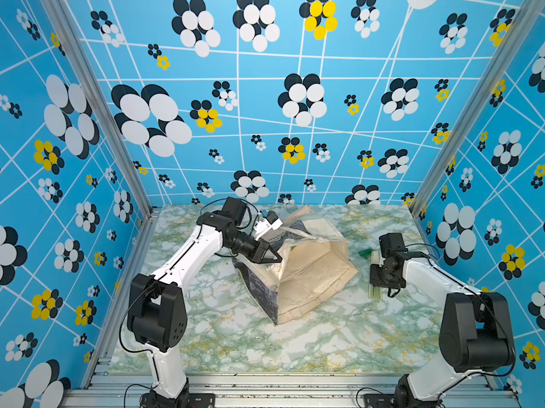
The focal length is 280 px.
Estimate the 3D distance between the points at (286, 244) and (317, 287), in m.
0.241
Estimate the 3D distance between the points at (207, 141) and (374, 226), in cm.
75.1
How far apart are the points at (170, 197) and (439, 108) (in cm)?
106.5
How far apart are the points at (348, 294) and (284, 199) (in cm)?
49.4
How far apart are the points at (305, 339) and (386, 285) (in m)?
0.301
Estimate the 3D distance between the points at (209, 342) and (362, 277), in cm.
57.6
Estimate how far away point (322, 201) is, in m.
1.241
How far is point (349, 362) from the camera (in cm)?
82.9
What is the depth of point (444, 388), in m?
0.568
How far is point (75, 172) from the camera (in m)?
0.823
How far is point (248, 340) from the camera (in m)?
0.872
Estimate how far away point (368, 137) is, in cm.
100.7
